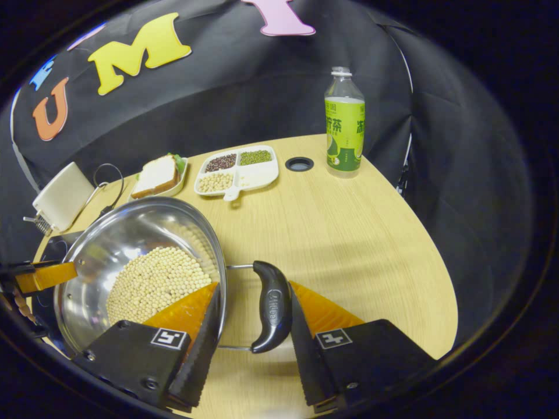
Input: Estimate the extra distance from the camera to the spot at (370, 131) compared with the spot at (234, 91). Tell me briefly.
Output: The gap is 15.2 cm.
Input: Depth estimate for the pot seen at (133, 238), please. Tell me briefly.
Output: That's 21.6 cm.
Input: How far into the scene is the spot at (134, 102), counting from the camera? Tell me briefly.
Output: I'd say 36.4 cm.
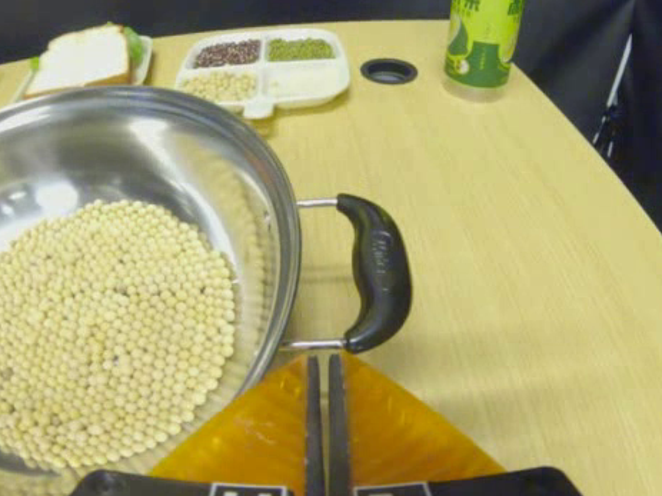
Input: Estimate the extra distance from the camera to the pot seen at (57, 293) compared with the spot at (5, 436). Tell me briefly.
Output: The gap is 6.5 cm.
Input: Depth estimate for the counter seen at (542, 286), please. Tell me briefly.
Output: That's 24.8 cm.
Input: How far into the scene is the spot at (323, 36), counting from the camera? Tell me briefly.
Output: I'd say 44.4 cm.
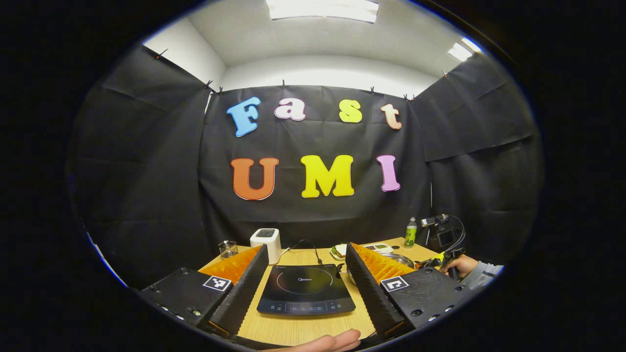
Input: Estimate the extra distance from the camera to the spot at (379, 197) compared with the cooktop seen at (305, 288). Tell me briefly.
Output: The gap is 68.5 cm.
Input: Depth estimate for the spot at (252, 141), please. Tell me briefly.
Output: That's 100.8 cm.
Input: How far into the scene is the spot at (285, 80), counting from the camera? Tell me briefly.
Output: I'd say 113.4 cm.
